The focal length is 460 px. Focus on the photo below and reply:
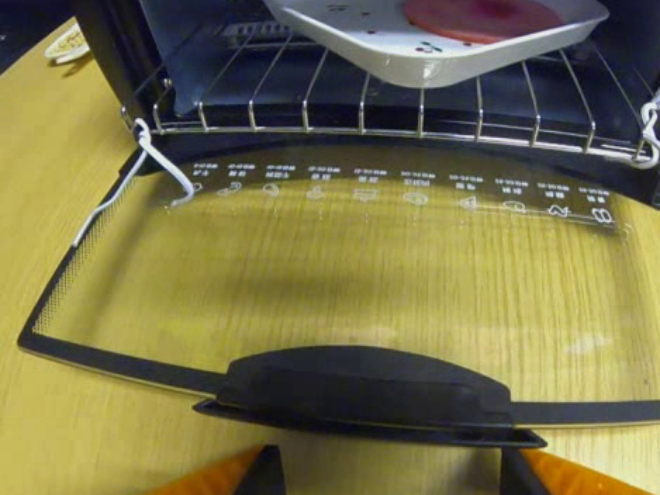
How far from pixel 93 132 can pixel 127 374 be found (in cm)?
20.6

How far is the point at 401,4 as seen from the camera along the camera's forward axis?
195 millimetres

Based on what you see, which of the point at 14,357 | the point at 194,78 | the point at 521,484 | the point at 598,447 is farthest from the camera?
the point at 194,78

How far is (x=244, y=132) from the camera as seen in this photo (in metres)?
0.22

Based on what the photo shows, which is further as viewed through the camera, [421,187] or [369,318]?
[421,187]

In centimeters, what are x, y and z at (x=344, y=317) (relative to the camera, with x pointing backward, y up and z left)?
(-17.6, -3.1, -0.5)

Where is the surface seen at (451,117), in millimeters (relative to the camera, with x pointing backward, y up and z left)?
(-191, 67, -52)

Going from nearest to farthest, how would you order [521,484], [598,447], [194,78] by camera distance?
1. [521,484]
2. [598,447]
3. [194,78]

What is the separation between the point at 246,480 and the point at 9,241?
0.738 feet

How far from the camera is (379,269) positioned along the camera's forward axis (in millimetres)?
188

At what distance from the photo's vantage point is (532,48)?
0.524 ft

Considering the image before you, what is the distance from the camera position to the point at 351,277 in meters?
0.19

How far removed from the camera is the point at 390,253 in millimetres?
192

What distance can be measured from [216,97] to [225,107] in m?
0.02

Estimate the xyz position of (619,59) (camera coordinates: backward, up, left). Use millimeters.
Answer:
(-183, 114, -143)

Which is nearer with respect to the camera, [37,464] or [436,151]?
[37,464]

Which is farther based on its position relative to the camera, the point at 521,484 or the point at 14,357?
the point at 14,357

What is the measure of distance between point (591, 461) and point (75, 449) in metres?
0.21

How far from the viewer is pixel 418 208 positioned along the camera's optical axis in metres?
0.20

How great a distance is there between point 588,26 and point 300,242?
17.7cm

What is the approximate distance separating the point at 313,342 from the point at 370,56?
0.12 m

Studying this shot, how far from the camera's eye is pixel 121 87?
7.84 inches

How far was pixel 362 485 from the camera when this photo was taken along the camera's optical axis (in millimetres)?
138
